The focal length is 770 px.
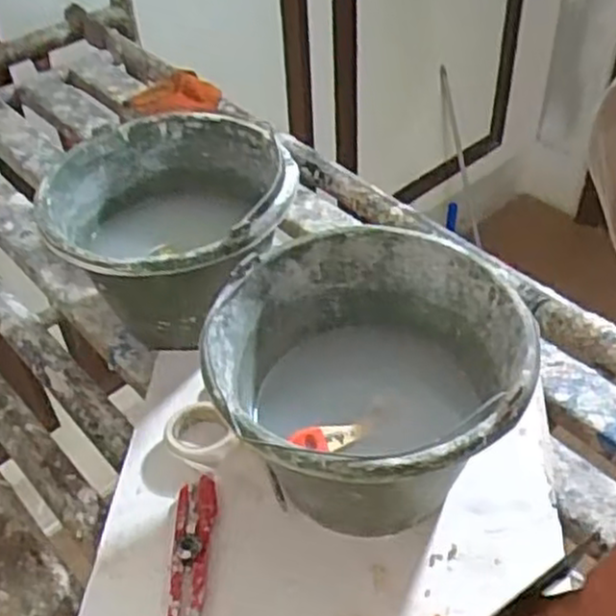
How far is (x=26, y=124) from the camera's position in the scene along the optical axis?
1.115 m

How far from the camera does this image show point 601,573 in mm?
438

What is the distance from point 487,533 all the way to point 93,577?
325 mm

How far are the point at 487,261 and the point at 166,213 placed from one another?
363mm

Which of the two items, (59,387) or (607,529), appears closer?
(607,529)

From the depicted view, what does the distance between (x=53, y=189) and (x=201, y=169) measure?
0.156m

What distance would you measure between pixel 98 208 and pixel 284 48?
1488 millimetres

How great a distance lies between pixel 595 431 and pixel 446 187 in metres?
2.231

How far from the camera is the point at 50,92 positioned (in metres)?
1.158

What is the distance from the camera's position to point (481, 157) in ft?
9.297

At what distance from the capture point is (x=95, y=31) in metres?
1.290

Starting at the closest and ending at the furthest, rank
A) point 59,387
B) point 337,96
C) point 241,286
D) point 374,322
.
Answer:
point 241,286 → point 374,322 → point 59,387 → point 337,96

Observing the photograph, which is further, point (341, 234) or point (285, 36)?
point (285, 36)

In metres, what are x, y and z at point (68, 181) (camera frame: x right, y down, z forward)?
(-0.239, -0.126, 0.773)

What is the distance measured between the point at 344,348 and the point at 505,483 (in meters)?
0.187

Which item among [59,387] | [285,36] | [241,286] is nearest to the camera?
[241,286]

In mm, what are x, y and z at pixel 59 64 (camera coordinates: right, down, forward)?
(-394, -384, 1228)

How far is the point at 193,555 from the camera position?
0.618m

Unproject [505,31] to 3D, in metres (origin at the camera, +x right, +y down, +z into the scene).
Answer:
(0.634, -0.886, 2.484)

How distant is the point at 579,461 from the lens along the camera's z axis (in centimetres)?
69.3

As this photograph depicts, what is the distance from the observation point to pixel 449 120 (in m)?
2.642

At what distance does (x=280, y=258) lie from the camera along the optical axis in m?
0.652

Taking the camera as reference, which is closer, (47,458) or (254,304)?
(254,304)
